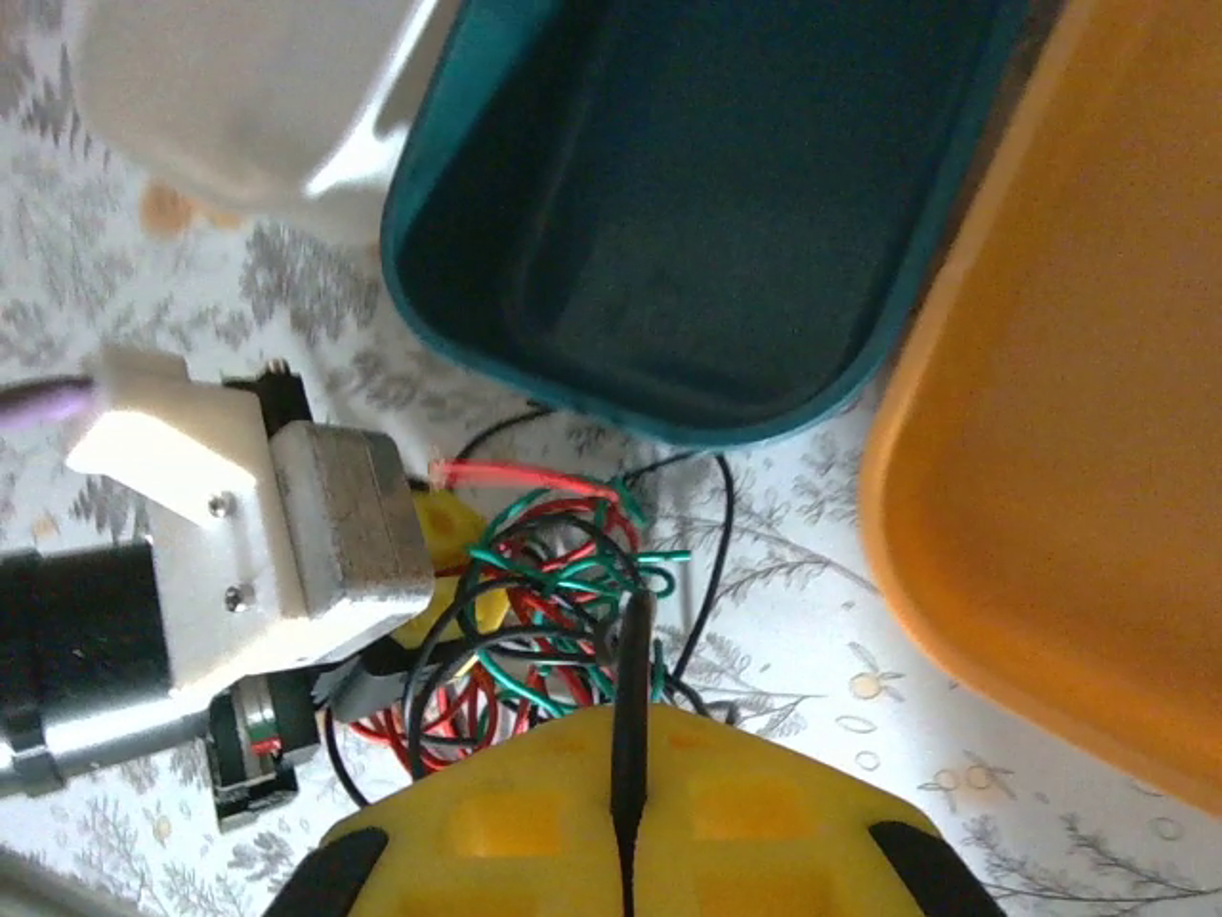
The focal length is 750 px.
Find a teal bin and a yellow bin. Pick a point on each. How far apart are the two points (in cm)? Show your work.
Teal bin: at (663, 218), depth ≈ 27.3 cm
Yellow bin: at (1041, 482), depth ≈ 22.3 cm
Difference in the image plane ≈ 14.6 cm
Depth difference = 27.3 − 22.3 = 5.0 cm
Distance = √(difference in the image plane² + depth difference²) = √(14.6² + 5.0²) = 15.4 cm
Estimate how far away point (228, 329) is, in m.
0.343
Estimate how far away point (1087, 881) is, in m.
0.208
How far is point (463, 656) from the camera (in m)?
0.211
